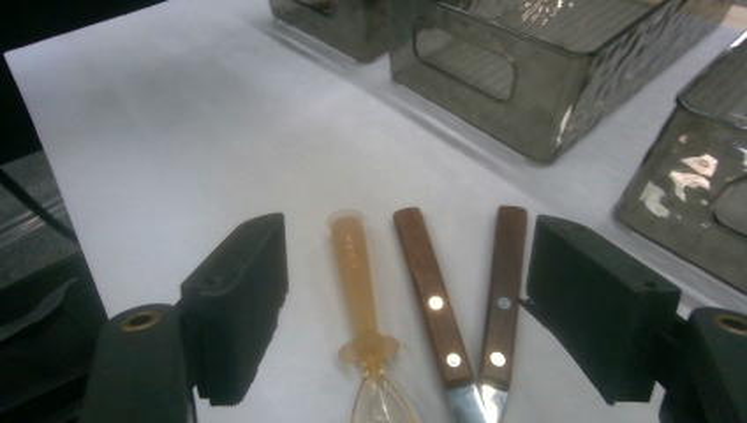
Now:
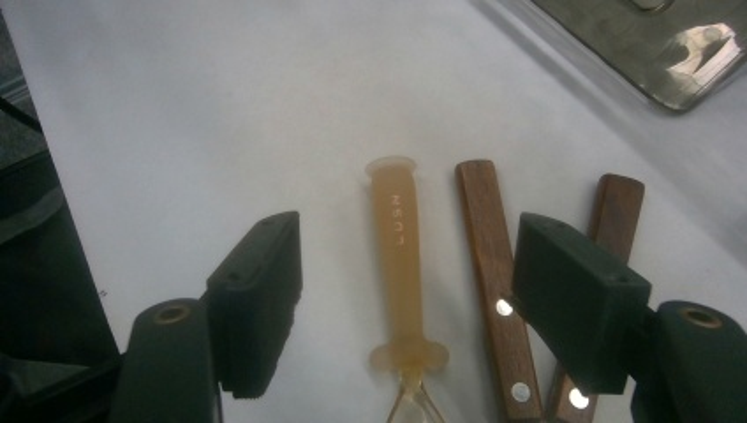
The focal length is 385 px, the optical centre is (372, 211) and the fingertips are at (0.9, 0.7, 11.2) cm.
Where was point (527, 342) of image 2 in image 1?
[455, 325]
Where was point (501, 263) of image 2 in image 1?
[430, 273]
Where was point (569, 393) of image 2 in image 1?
[490, 356]
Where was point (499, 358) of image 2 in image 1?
[435, 339]
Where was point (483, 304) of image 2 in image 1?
[421, 304]
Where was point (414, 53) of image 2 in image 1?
[358, 146]
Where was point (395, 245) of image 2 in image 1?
[350, 268]
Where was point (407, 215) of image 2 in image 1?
[358, 248]
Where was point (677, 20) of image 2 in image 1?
[525, 105]
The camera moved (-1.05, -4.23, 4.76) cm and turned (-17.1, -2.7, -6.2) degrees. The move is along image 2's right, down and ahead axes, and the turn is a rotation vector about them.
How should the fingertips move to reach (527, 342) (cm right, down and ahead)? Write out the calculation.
Match in image 1: (455, 325)
Lens distortion: small
Corrected for the turn = (455, 325) rotated by (17.1, 2.7, 6.2) degrees = (464, 217)
Disparity in y = 217 - 342 = -125 px
Pixels from centre = 217 - 211 = 6 px
Depth = (focal length * move down - pixels from centre * move ahead) / disparity = (385 * (-4.23) - 6 * 4.76) / (-125) = (-1628.55 - 28.56) / (-125) = -1657.11 / (-125) = 13.3 cm
Right of the camera = (x - centre x) * depth / focal length = (527 - 372) * 13.3 / 385 = 5.4 cm
Down from the camera = (y - centre y) * depth / focal length = (342 - 211) * 13.3 / 385 = 4.5 cm
From the fingertips = (right, down, depth) - fingertips = (5.4, 4.5, 13.3) - (0.9, 0.7, 11.2) = (4.5, 3.8, 2.1) cm
Would the fingertips close on that exact spot? no
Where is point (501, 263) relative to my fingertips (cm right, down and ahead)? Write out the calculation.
Match in image 1: (430, 273)
Lens distortion: small
Corrected for the turn = (430, 273) rotated by (17.1, 2.7, 6.2) degrees = (448, 164)
Disparity in y = 164 - 263 = -99 px
Pixels from centre = 164 - 211 = -47 px
Depth = (focal length * move down - pixels from centre * move ahead) / disparity = (385 * (-4.23) - (-47) * 4.76) / (-99) = (-1628.55 - (-223.72)) / (-99) = -1404.83 / (-99) = 14.2 cm
Right of the camera = (x - centre x) * depth / focal length = (501 - 372) * 14.2 / 385 = 4.8 cm
Down from the camera = (y - centre y) * depth / focal length = (263 - 211) * 14.2 / 385 = 1.9 cm
From the fingertips = (right, down, depth) - fingertips = (4.8, 1.9, 14.2) - (0.9, 0.7, 11.2) = (3.9, 1.2, 3.0) cm
Would the fingertips close on that exact spot? no
